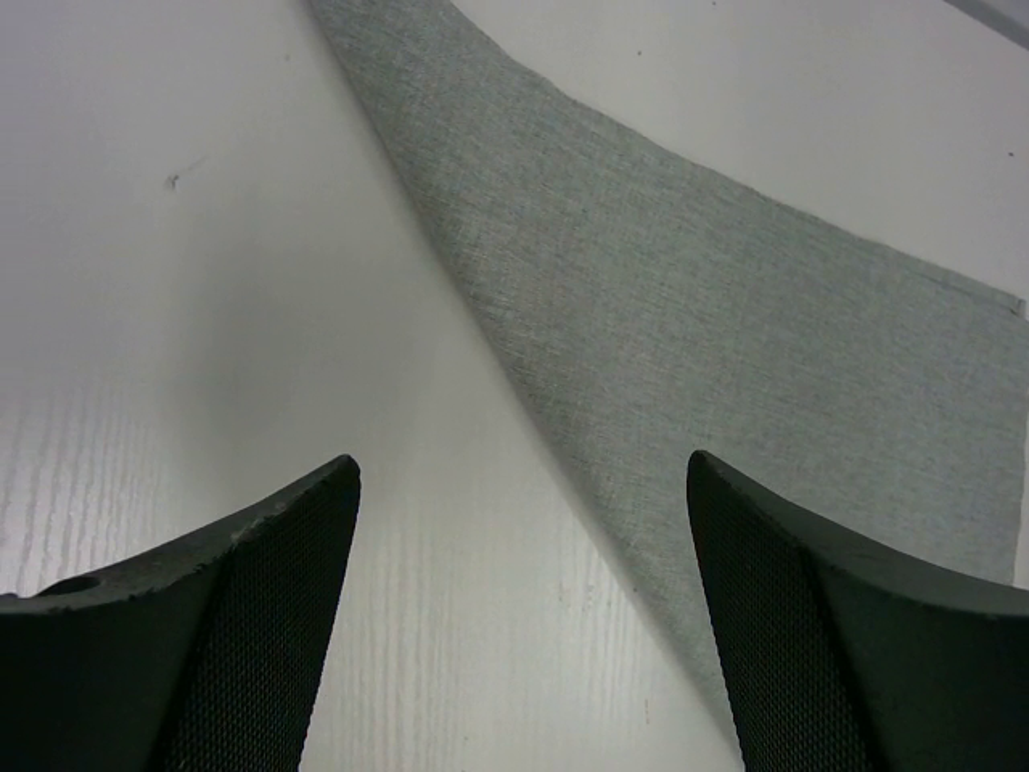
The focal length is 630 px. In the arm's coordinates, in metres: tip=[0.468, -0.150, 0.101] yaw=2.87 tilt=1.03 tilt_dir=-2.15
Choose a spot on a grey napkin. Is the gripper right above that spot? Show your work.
Grey napkin: at (666, 312)
Going straight down, the gripper lands at: (410, 459)
Gap right in the image ≈ 0.114 m
Gap up in the image ≈ 0.063 m
Image right, in the arm's axes = (cos(yaw), sin(yaw)) = (cos(2.87), sin(2.87)) = (-0.963, 0.268)
Image up, in the arm's axes = (-sin(yaw), cos(yaw)) = (-0.268, -0.963)
Move = gap right × image right + gap up × image up = 0.114 × (-0.963, 0.268) + 0.063 × (-0.268, -0.963) = (-0.127, -0.030) m
Goal = tip + move = (0.468, -0.150) + (-0.127, -0.030) = (0.341, -0.180) m
Distance to move = √((-0.127)² + (-0.030)²) = 0.130 m
Lined up (within 0.02 m)? 0.130 ≥ 0.02, so no
